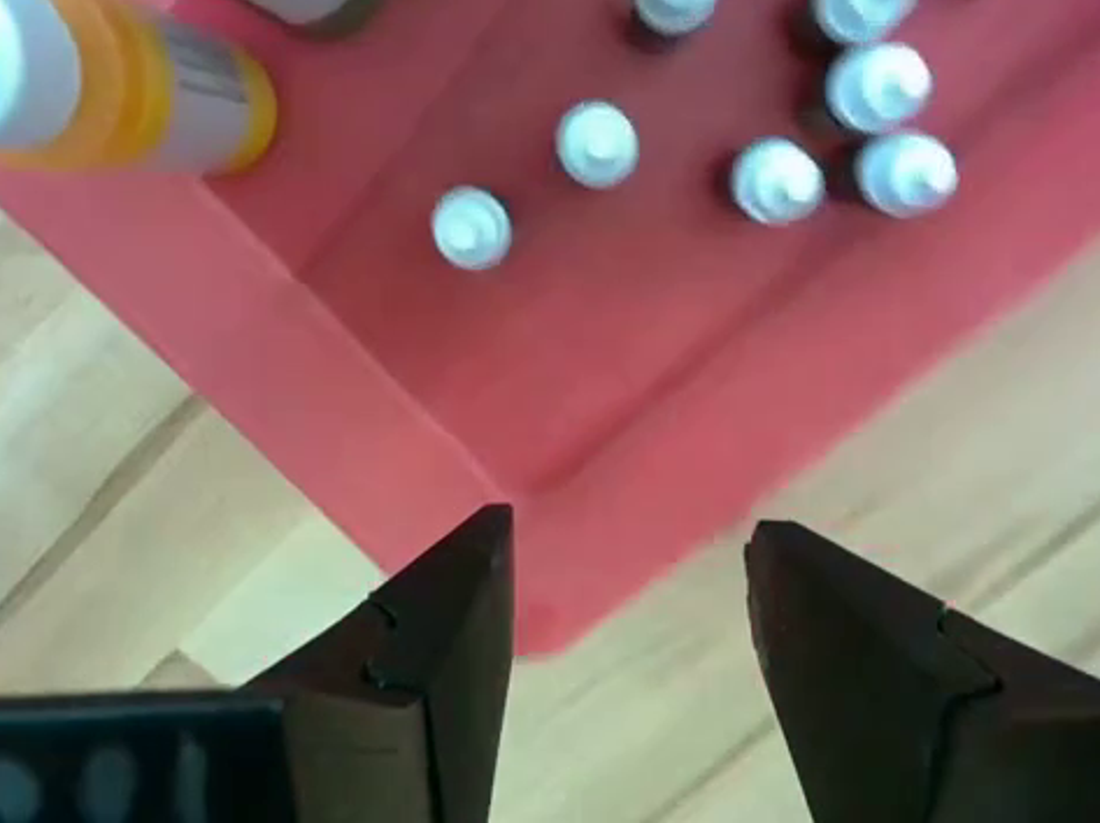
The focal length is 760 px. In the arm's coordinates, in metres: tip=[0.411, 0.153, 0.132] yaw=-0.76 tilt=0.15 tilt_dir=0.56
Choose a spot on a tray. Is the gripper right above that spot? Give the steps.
Tray: at (589, 428)
Where the gripper would land: (592, 398)
Error right in the image ~ 0.000 m
Error up in the image ~ -0.010 m
Image right, in the arm's axes = (cos(yaw), sin(yaw)) = (cos(-0.76), sin(-0.76)) = (0.725, -0.689)
Image up, in the arm's axes = (-sin(yaw), cos(yaw)) = (0.689, 0.725)
Move = error right * image right + error up * image up = 0.000 * (0.725, -0.689) + (-0.010) * (0.689, 0.725) = (-0.007, -0.007) m
Goal = tip + move = (0.411, 0.153) + (-0.007, -0.007) = (0.404, 0.146) m
Distance to move = sqrt((-0.007)**2 + (-0.007)**2) = 0.010 m
Lined up (within 0.02 m)? 0.010 < 0.02, so yes
